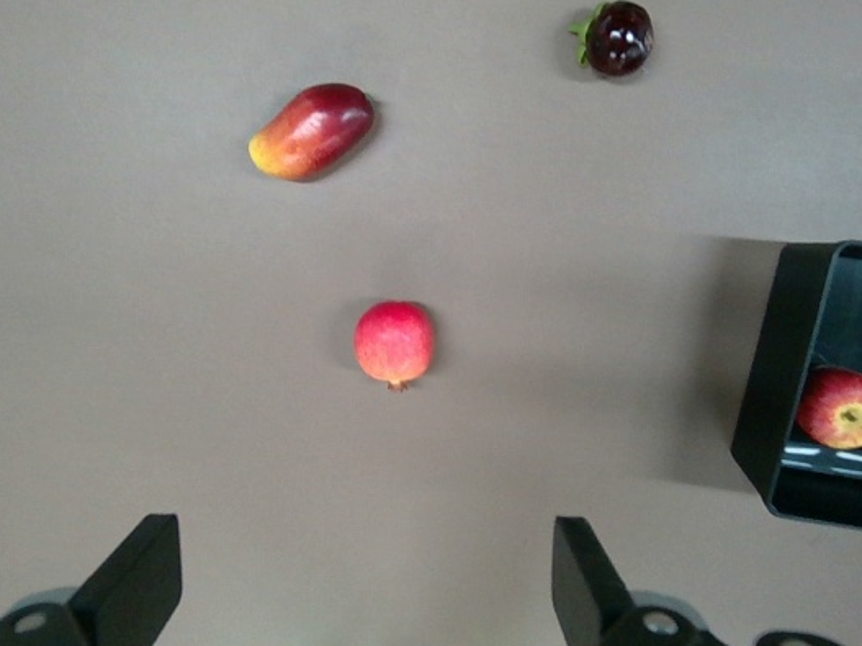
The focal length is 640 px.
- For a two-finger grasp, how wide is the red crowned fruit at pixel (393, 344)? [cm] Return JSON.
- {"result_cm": 7.7}
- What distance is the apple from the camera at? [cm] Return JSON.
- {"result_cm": 55.6}
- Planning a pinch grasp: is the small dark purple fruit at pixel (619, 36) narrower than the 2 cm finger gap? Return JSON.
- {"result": false}
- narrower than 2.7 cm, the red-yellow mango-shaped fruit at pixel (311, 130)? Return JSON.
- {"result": false}
